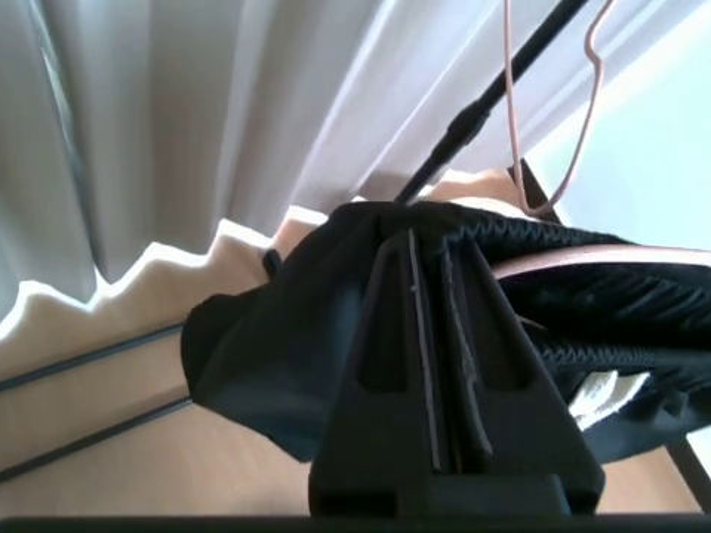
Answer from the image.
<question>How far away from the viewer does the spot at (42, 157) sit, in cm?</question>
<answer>about 70.4 cm</answer>
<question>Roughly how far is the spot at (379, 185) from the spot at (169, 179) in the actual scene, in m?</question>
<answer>about 0.576 m</answer>
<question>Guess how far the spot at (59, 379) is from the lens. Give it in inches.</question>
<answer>about 40.1 in</answer>
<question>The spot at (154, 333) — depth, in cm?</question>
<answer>about 111.2 cm</answer>
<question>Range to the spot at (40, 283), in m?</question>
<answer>about 1.009 m</answer>
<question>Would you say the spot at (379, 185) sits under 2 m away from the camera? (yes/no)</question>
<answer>yes</answer>
